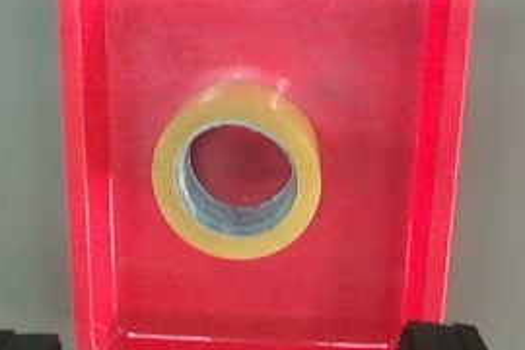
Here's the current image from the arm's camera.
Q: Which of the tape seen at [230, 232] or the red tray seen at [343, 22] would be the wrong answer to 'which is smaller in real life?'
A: the red tray
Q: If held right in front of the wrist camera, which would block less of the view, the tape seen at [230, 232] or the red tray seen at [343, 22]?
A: the tape
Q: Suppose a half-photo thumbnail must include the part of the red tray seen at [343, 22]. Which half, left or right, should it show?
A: right
